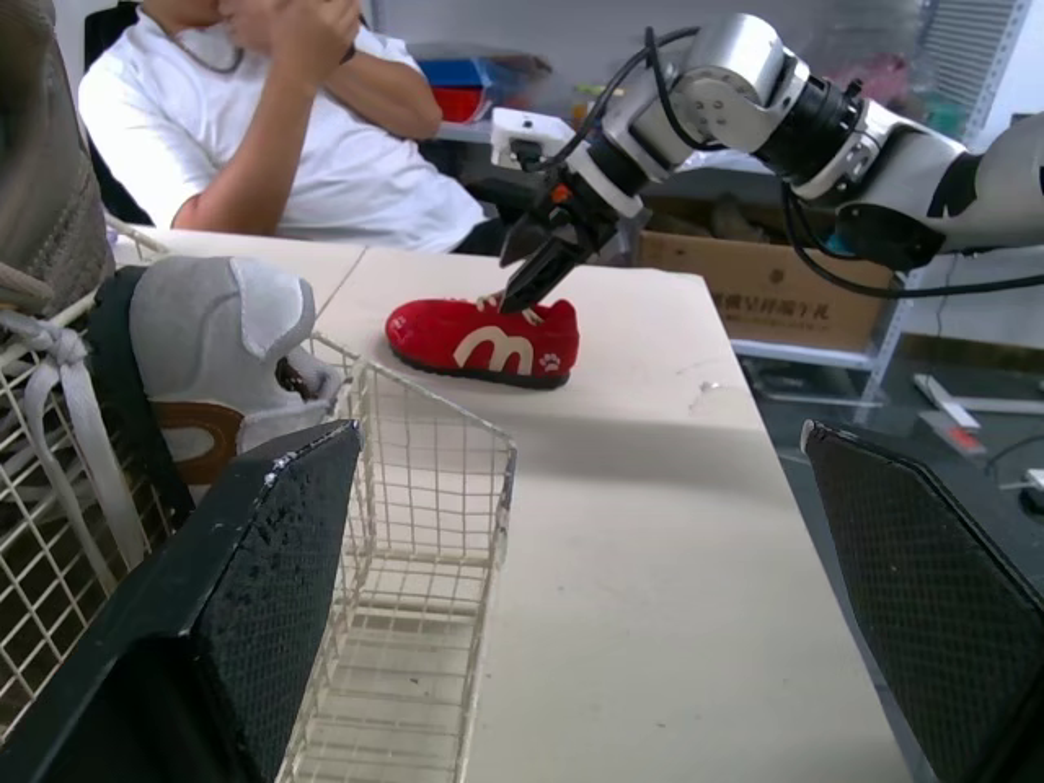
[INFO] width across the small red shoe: 6.2 centimetres
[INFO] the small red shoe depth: 47.5 centimetres
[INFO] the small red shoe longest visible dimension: 14.5 centimetres
